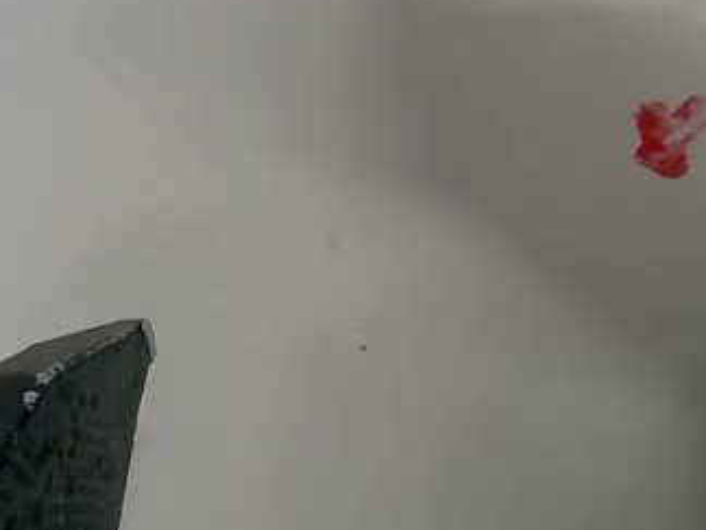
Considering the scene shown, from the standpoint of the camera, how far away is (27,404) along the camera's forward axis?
6.9 cm

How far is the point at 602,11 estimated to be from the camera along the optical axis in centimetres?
13.2

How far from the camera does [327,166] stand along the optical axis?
0.445 ft

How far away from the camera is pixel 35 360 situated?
8.0 cm

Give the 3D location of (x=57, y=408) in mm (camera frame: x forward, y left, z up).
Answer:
(73, 25, -12)

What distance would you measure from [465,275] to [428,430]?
24 millimetres

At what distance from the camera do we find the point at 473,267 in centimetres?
12.0

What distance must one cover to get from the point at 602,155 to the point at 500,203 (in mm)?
16

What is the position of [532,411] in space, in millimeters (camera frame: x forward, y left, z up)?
(107, -23, -18)

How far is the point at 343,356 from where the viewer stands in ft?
0.385

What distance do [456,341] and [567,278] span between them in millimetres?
17

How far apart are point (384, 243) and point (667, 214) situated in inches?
1.57

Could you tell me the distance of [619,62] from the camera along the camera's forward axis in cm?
12.8

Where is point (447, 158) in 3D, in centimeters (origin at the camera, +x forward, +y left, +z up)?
(13.0, -1.4, 1.6)

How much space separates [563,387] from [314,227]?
4.5cm

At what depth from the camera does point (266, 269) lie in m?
0.127

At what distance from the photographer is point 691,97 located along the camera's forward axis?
12.3 centimetres

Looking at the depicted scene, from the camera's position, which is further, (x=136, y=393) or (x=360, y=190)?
(x=360, y=190)

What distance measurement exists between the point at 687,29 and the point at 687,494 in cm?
7.1
